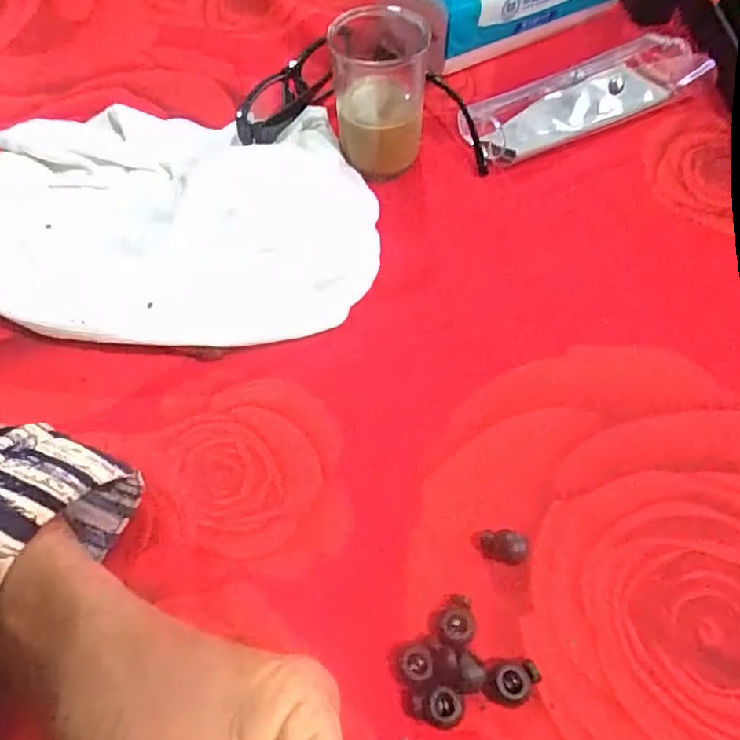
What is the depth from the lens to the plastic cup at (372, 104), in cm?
34.9
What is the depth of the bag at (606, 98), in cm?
37.9
